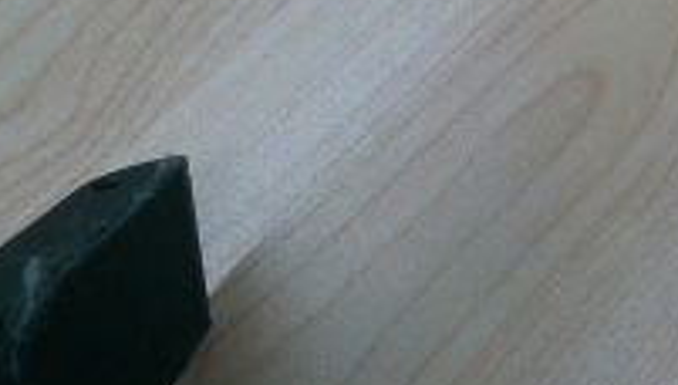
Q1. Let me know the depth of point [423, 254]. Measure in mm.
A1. Looks like 101 millimeters.

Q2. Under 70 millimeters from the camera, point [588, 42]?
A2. No

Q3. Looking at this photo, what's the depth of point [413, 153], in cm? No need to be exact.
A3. Estimated at 11 centimeters.

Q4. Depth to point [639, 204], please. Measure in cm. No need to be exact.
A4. Approximately 10 centimeters.

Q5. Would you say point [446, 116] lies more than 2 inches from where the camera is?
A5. Yes

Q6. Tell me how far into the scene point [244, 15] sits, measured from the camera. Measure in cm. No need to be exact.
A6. About 12 centimeters from the camera.

